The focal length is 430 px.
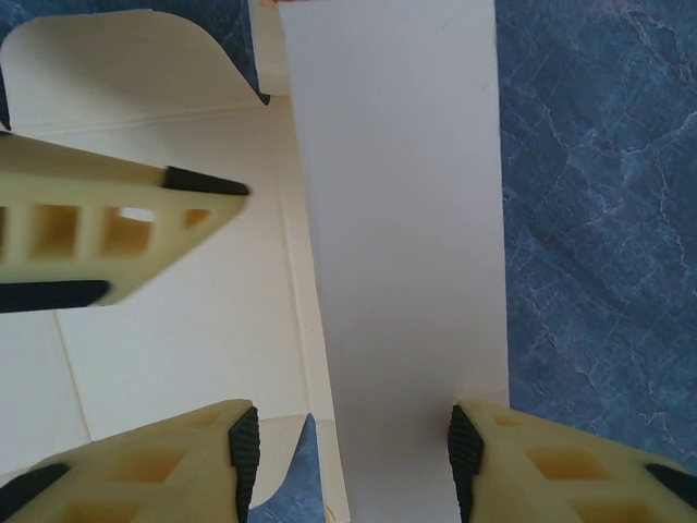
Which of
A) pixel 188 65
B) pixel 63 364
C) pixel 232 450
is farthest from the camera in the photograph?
pixel 63 364

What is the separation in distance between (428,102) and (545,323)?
15.4cm

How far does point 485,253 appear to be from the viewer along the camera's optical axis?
0.084 metres

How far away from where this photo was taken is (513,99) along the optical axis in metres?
0.175

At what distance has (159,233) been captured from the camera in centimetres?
9.0

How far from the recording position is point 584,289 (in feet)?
0.639

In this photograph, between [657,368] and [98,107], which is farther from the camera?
[657,368]

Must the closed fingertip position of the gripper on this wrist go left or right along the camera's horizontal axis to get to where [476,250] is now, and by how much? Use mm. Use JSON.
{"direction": "right", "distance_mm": 24}

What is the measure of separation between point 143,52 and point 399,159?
0.458 ft

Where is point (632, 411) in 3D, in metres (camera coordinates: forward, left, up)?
(0.210, -0.139, -0.076)

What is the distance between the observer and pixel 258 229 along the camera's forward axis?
182mm

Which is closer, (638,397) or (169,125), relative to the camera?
(169,125)

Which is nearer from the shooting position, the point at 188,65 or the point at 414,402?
the point at 414,402

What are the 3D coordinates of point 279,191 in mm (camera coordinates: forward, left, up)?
(179, 31, 28)

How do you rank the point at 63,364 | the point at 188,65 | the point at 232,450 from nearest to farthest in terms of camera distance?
the point at 232,450 < the point at 188,65 < the point at 63,364

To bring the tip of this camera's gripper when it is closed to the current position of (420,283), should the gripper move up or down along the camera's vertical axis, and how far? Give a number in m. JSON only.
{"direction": "up", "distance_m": 0.030}

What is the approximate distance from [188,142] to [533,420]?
0.519 feet

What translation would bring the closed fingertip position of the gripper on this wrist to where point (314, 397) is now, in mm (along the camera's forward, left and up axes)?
(106, 19, -30)

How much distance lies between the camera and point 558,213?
0.187m

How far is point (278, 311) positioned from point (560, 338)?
0.433 feet

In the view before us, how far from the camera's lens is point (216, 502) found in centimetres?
6.8

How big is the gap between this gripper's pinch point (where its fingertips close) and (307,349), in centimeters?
10.3

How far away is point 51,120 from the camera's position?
0.553 ft

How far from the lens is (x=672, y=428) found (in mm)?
213

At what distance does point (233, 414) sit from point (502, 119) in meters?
0.156

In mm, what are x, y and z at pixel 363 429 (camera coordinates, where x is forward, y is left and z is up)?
(92, -2, -37)

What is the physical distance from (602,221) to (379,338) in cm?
15.0
